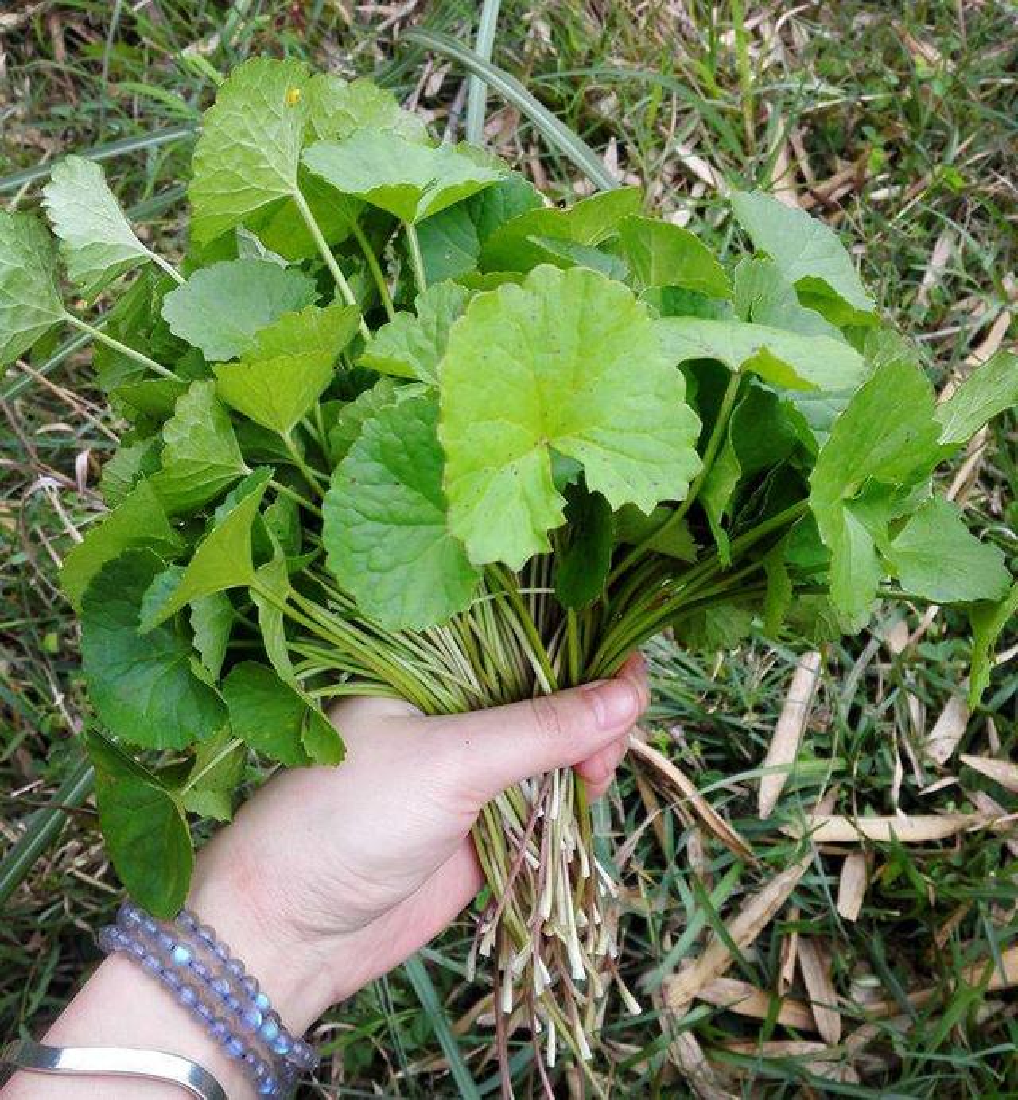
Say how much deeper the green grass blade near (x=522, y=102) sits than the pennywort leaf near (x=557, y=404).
approx. 229 millimetres
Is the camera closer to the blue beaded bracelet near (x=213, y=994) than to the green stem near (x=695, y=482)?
no
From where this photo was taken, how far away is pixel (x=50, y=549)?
approx. 712 millimetres
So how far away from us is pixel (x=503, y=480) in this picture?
approx. 402 millimetres
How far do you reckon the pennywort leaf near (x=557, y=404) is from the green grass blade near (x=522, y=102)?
approx. 266 millimetres
